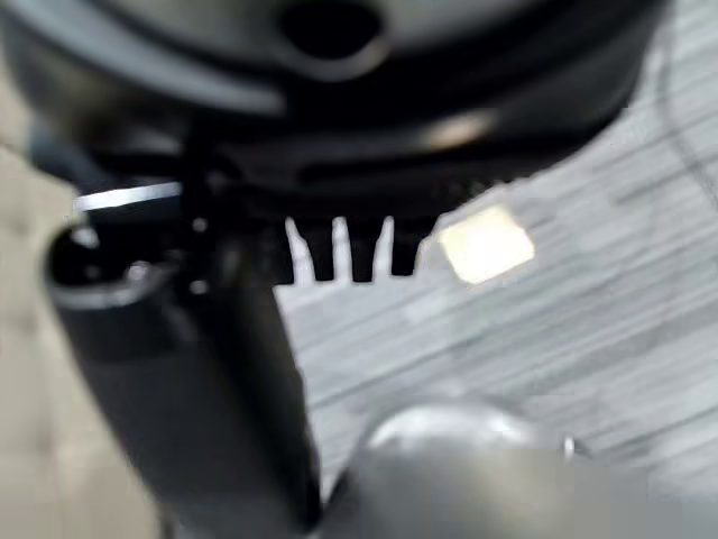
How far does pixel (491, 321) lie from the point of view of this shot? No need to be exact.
Approximately 64 cm.
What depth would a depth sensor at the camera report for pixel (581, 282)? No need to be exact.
Estimated at 60 cm.
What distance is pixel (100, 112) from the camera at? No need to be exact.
5 cm, roughly.
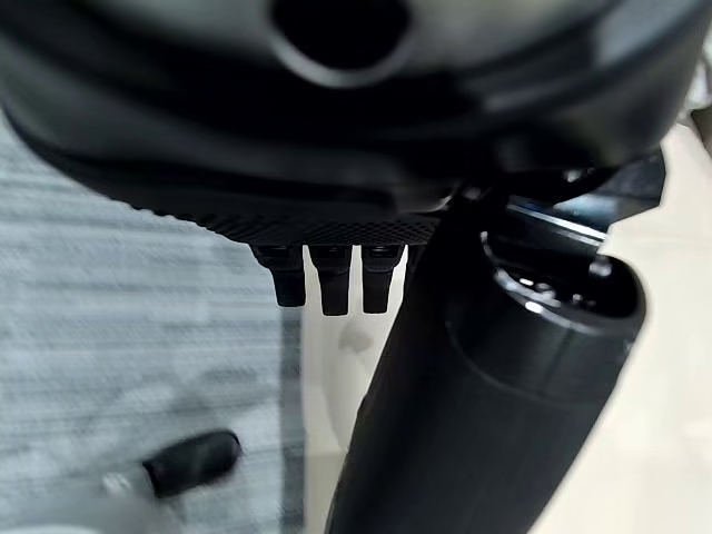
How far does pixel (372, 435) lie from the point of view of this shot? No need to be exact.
Approximately 9 cm.
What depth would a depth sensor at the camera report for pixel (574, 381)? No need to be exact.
Estimated at 7 cm.
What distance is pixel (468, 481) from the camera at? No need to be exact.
8 cm, roughly.
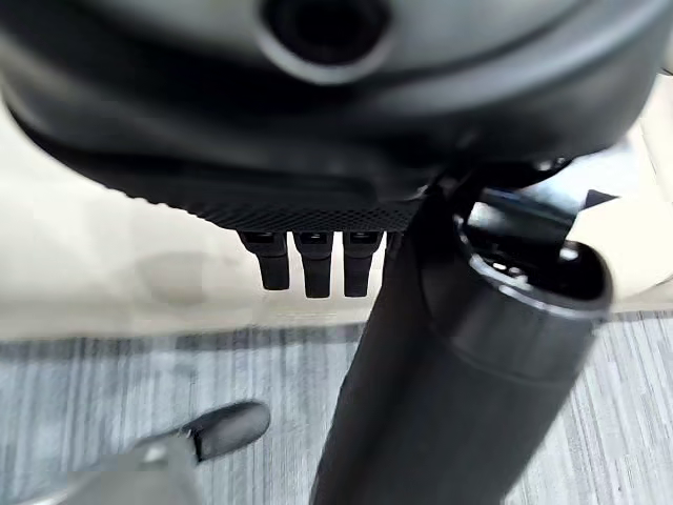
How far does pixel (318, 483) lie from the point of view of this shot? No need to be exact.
Approximately 10 cm.
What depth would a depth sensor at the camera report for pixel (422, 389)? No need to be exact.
Estimated at 7 cm.
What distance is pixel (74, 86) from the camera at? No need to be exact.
5 cm, roughly.
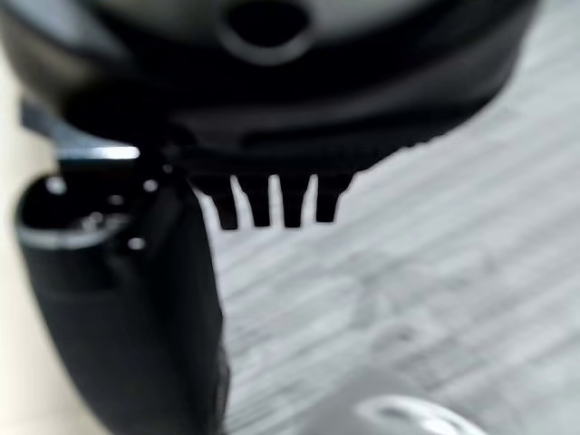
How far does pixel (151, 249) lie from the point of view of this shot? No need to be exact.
Approximately 6 cm.
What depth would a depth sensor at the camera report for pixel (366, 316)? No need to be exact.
Estimated at 64 cm.
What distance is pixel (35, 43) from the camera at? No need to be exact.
4 cm, roughly.
